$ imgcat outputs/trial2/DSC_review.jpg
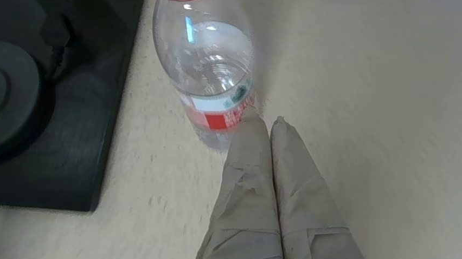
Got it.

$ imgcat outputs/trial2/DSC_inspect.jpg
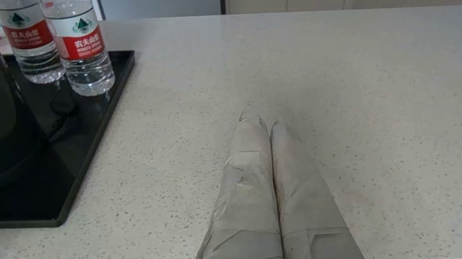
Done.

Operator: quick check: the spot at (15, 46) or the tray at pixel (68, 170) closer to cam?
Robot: For the spot at (15, 46) versus the tray at pixel (68, 170), closer to the camera is the tray at pixel (68, 170).
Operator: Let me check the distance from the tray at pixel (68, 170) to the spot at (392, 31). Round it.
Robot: The Euclidean distance from the tray at pixel (68, 170) to the spot at (392, 31) measures 0.56 meters.
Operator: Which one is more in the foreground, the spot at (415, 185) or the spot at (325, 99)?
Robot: Comparing the spot at (415, 185) and the spot at (325, 99), the smaller distance from the camera belongs to the spot at (415, 185).
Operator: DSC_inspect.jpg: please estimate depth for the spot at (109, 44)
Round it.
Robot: The distance from the camera to the spot at (109, 44) is 0.63 meters.
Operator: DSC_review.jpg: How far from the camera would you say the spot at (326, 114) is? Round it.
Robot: The distance between the lens and the spot at (326, 114) is 0.33 meters.
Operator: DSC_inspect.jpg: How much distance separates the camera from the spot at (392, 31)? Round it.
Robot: The camera is separated from the spot at (392, 31) by 0.61 meters.
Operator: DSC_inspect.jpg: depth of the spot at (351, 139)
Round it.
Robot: The distance between the lens and the spot at (351, 139) is 0.40 meters.
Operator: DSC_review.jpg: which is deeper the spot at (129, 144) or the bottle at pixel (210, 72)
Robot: Of the pair the spot at (129, 144) and the bottle at pixel (210, 72), the one farther out is the spot at (129, 144).
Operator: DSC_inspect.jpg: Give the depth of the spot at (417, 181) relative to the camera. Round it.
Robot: The z-distance from the camera to the spot at (417, 181) is 0.34 meters.
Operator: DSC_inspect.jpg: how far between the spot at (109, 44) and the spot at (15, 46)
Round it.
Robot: Straight-line distance, the spot at (109, 44) to the spot at (15, 46): 0.15 meters.
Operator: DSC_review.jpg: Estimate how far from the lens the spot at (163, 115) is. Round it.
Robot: Looking through the camera, the spot at (163, 115) is about 0.35 meters away.
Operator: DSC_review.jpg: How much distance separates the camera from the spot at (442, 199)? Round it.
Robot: Looking through the camera, the spot at (442, 199) is about 0.28 meters away.
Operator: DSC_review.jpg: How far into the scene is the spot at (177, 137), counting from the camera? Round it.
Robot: The image puts the spot at (177, 137) at a depth of 0.34 meters.
